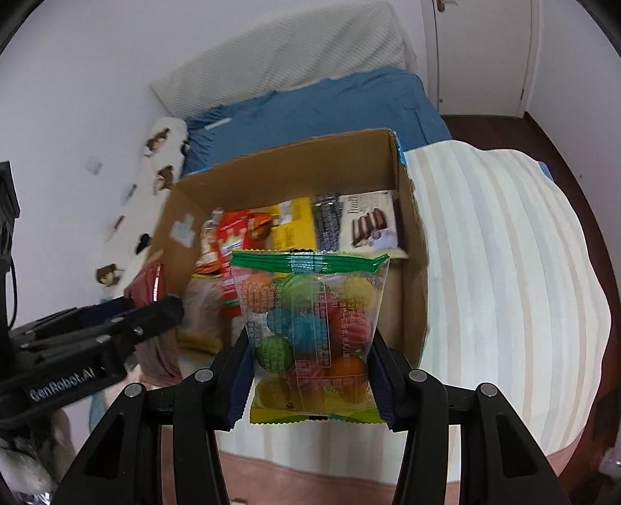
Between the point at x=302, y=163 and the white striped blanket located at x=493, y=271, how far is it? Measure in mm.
Roughly 268 millimetres.
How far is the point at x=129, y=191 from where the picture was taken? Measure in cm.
Roughly 105.9 centimetres.
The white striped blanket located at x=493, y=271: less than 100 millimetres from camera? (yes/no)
No.
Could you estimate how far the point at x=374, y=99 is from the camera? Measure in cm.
Roughly 97.3 centimetres.
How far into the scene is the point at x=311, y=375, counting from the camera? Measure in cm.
Roughly 9.9 centimetres.
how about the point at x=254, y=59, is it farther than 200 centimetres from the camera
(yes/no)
No.
